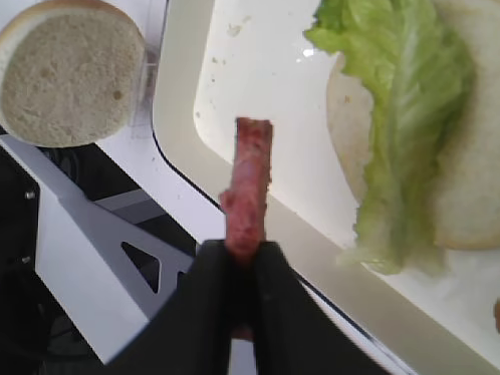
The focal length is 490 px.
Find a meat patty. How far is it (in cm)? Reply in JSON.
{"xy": [248, 180], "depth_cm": 11.8}
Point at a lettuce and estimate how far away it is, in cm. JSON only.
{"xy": [405, 89], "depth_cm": 15.4}
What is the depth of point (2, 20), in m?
0.46
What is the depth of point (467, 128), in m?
0.17
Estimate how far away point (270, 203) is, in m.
0.26
